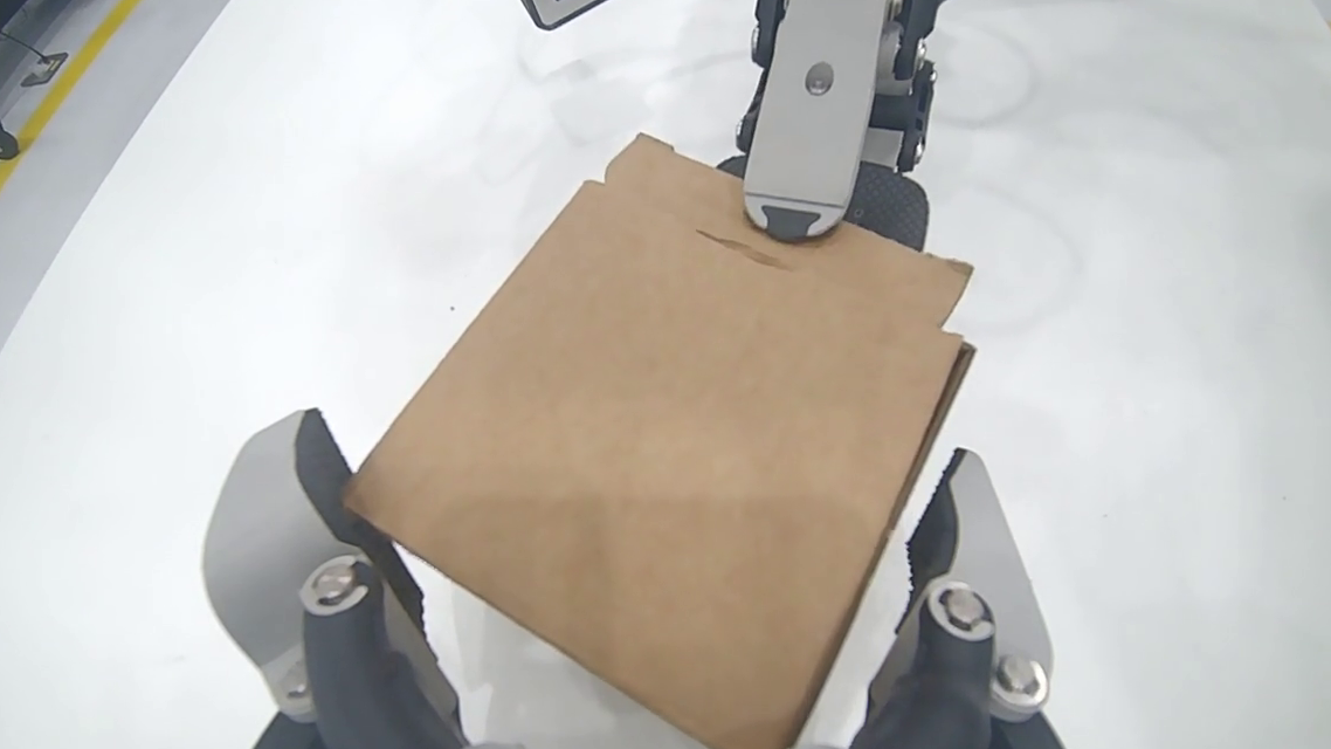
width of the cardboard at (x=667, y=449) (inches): 3.3
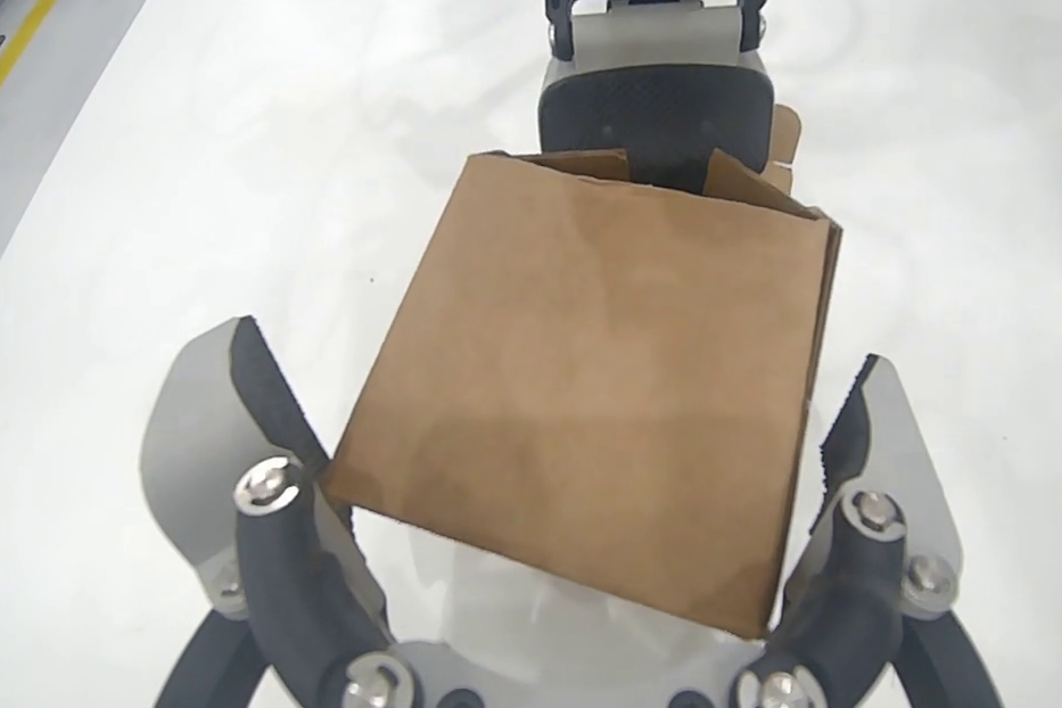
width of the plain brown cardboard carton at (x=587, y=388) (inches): 3.2
